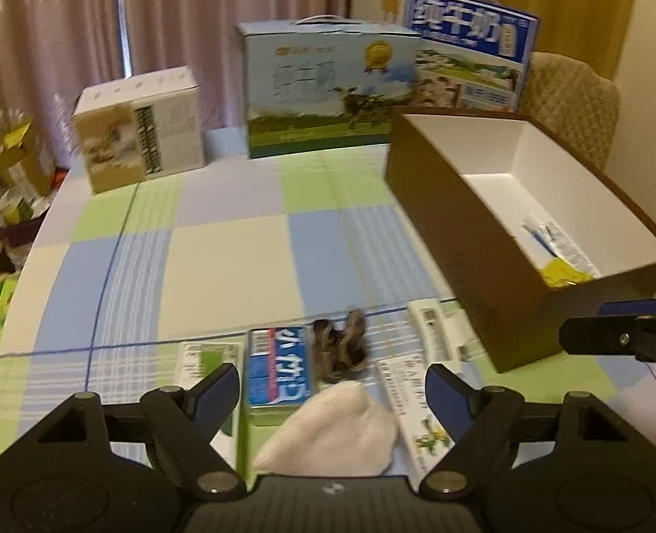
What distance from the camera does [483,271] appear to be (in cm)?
34.5

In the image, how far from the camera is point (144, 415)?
0.270 ft

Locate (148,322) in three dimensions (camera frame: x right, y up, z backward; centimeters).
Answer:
(-17.8, -5.4, -35.7)

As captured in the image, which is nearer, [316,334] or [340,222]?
[316,334]

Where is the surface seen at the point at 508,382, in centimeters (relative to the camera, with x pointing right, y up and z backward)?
(17.0, -10.9, -33.0)

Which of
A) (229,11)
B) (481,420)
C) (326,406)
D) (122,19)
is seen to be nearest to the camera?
(481,420)

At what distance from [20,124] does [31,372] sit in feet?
2.977

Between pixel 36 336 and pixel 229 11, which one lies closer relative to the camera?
pixel 36 336

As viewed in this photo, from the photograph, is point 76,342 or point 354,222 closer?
point 76,342

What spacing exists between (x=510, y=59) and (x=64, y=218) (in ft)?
2.440

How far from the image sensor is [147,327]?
0.353 m

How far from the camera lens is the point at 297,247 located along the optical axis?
0.450 metres

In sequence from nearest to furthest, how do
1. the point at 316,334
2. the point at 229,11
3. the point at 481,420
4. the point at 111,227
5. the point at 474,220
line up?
the point at 481,420 < the point at 316,334 < the point at 474,220 < the point at 111,227 < the point at 229,11

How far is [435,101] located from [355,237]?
1.169 feet

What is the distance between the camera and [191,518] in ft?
0.161

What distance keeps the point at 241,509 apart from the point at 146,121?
53.7 cm

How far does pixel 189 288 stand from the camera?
392 mm

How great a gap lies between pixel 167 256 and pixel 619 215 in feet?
1.848

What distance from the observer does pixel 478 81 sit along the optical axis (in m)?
0.595

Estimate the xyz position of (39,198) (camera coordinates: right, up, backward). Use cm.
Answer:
(-77.2, 18.8, -82.4)

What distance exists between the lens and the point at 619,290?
0.297 metres

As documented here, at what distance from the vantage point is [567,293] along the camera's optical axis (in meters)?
0.264

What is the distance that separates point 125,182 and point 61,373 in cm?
31.5
